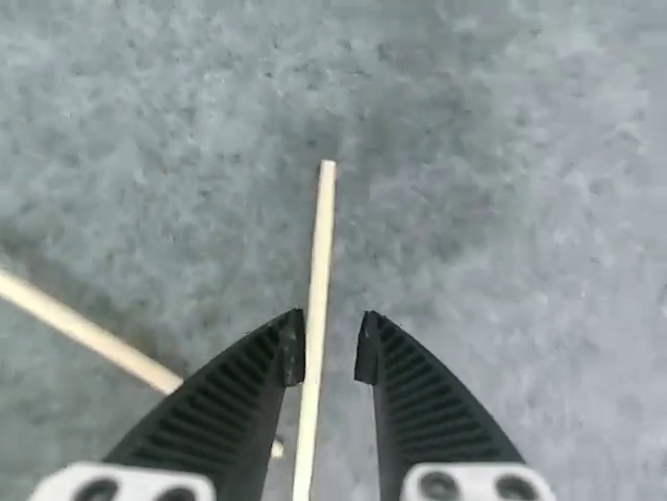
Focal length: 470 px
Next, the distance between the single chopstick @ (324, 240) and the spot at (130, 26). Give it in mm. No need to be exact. 83
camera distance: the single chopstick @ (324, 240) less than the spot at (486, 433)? no
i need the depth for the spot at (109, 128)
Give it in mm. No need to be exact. 134
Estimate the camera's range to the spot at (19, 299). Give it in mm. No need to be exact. 131
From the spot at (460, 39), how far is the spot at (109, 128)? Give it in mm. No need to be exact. 113
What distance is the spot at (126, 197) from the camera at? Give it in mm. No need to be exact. 138
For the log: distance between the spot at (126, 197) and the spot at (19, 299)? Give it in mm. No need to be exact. 40
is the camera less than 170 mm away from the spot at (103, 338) yes
